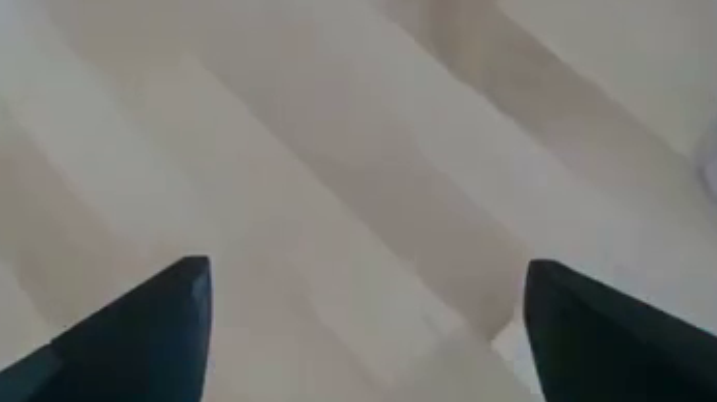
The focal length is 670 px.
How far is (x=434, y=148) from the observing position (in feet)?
1.120

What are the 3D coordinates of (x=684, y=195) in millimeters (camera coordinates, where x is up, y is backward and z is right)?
(3, -333, 157)

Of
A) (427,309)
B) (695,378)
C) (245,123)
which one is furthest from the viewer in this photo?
(245,123)

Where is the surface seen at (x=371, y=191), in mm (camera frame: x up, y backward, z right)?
(5, -332, 6)

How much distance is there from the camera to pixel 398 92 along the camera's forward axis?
0.354m

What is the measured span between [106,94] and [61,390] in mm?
321

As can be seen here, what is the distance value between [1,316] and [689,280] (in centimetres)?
32.0

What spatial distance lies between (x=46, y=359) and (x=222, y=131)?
28.6cm

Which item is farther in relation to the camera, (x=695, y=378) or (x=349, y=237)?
(x=349, y=237)

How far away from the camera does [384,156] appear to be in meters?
0.340

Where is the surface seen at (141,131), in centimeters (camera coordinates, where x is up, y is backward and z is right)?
(3.7, -34.4, -11.4)

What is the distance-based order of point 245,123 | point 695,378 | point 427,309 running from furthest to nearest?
1. point 245,123
2. point 427,309
3. point 695,378

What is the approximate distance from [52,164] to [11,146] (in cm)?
2.7

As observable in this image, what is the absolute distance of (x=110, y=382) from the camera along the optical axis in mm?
62

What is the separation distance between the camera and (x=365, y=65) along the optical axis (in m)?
0.360

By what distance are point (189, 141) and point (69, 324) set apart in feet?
0.349

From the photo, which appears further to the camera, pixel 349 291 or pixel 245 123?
pixel 245 123

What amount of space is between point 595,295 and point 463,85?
27.7 cm

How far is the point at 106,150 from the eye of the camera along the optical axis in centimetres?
33.9

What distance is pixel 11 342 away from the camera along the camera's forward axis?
0.991 feet

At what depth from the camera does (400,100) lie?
0.352 m

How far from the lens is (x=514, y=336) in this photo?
1.007 feet
